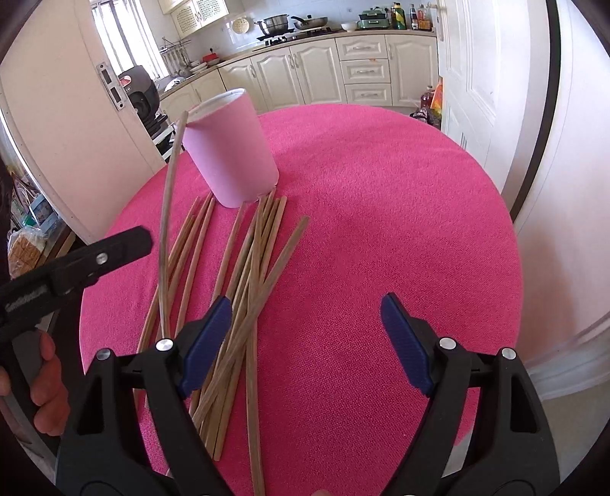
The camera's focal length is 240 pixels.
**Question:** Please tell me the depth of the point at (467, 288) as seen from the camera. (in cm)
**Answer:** around 13.6 centimetres

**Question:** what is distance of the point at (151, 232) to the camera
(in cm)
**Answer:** around 27.1 centimetres

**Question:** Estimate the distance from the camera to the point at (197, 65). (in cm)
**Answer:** around 203.3 centimetres

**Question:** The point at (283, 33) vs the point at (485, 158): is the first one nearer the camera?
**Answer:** nope

